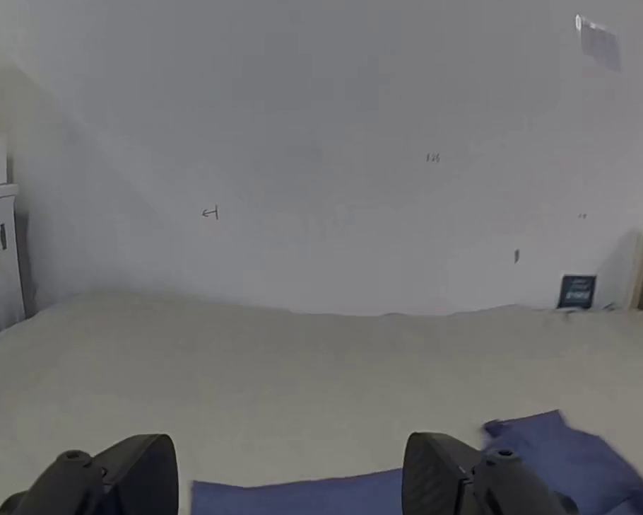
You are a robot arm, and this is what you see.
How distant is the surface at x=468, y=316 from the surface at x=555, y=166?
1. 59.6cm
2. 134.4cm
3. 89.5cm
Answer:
1. 59.6cm
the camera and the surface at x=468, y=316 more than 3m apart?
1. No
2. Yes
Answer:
1. No
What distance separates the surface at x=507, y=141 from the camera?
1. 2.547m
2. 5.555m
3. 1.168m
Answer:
3. 1.168m
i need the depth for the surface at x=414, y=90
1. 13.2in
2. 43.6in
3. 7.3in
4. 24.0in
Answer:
2. 43.6in
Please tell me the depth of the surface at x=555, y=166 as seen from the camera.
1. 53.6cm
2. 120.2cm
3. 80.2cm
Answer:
2. 120.2cm
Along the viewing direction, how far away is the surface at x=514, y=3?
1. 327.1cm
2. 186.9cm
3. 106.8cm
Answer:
3. 106.8cm
